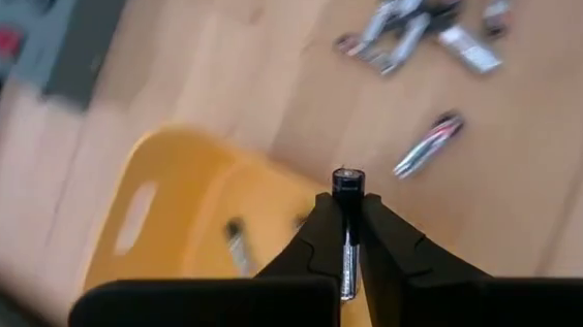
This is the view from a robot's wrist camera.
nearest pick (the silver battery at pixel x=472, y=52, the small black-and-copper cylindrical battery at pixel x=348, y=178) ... small black-and-copper cylindrical battery
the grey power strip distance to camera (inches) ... 10.0
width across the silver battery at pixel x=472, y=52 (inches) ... 0.6
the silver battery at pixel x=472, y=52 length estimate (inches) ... 1.5
